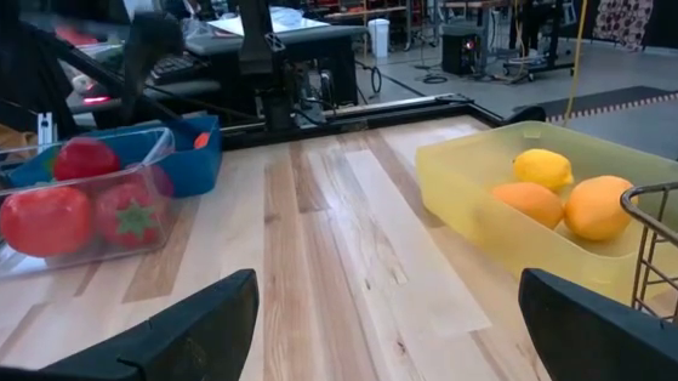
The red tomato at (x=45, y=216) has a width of 8.6 cm.
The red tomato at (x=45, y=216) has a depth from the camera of 39.2 cm.
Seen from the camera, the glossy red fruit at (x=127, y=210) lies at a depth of 40.7 cm.
